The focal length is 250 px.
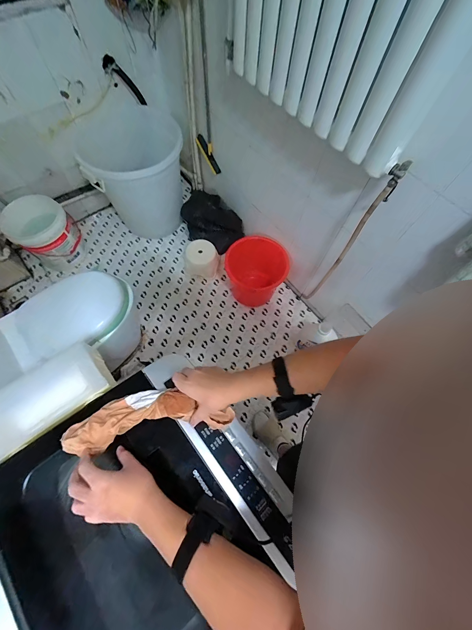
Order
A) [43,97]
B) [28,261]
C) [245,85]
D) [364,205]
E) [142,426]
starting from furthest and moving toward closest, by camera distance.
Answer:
1. [28,261]
2. [43,97]
3. [245,85]
4. [364,205]
5. [142,426]

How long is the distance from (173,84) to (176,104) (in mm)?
86

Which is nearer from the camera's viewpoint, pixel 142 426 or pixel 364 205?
pixel 142 426

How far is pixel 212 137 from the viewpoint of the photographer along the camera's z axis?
1.394 metres

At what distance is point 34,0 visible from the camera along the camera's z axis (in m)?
1.023

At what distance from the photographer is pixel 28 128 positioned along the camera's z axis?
1289 mm

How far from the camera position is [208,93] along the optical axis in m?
1.234

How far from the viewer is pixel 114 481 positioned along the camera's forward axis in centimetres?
38.8

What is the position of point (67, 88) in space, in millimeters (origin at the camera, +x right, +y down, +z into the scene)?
(-838, -1121, 1264)

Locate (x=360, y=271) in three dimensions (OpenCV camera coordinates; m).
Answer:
(0.521, -0.183, 1.063)

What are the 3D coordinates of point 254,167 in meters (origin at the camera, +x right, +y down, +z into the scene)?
(0.092, -0.718, 1.243)

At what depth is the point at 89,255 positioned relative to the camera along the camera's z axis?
1676 millimetres

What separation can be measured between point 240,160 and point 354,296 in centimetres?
89.7

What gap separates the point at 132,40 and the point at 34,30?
0.404 m

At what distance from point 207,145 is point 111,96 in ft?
1.846

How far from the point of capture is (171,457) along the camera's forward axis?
0.510 meters

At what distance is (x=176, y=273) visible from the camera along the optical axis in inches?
64.76

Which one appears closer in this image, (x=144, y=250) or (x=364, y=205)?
(x=364, y=205)

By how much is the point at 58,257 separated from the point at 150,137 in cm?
90.1

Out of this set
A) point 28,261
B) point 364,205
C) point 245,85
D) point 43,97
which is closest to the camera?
point 364,205

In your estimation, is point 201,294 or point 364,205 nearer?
point 364,205

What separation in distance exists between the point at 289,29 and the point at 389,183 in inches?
20.79

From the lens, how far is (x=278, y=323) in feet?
5.003
